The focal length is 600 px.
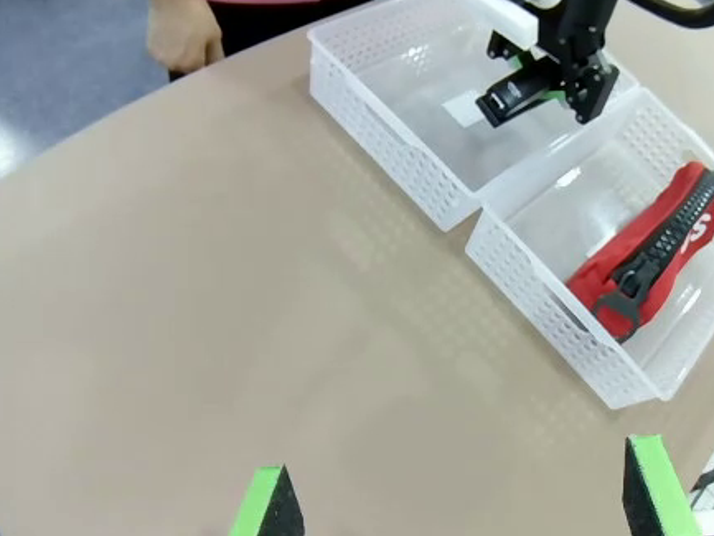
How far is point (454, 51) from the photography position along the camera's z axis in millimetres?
633

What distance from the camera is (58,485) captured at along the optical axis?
14.28 inches

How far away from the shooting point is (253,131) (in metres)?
0.532

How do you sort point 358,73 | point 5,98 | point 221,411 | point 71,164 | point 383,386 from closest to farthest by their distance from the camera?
1. point 221,411
2. point 383,386
3. point 71,164
4. point 358,73
5. point 5,98

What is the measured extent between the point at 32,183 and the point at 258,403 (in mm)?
275

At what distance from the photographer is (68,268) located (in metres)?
0.437

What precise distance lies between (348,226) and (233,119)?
0.151m

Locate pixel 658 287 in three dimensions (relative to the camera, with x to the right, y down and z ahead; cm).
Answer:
(24.9, 1.5, 45.2)

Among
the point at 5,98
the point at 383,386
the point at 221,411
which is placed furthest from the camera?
the point at 5,98

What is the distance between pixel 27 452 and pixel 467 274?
1.245 ft

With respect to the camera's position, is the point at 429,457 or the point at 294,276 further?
the point at 294,276

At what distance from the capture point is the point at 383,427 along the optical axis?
0.430 m

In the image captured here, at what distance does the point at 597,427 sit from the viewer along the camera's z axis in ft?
1.513

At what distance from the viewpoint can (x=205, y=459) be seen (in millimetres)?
394

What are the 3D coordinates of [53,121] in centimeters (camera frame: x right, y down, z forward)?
(-90.0, -43.6, 158.0)

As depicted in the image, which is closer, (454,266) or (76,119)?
(454,266)

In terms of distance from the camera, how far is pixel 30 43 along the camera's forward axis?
169.7 centimetres

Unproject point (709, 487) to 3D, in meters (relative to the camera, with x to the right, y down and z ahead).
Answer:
(0.418, 0.260, 0.592)

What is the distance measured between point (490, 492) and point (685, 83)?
64.5cm

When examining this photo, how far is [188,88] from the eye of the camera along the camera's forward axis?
54.1 centimetres

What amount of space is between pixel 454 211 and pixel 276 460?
0.793 ft

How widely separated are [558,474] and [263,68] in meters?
0.462

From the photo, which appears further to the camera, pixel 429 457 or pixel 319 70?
pixel 319 70
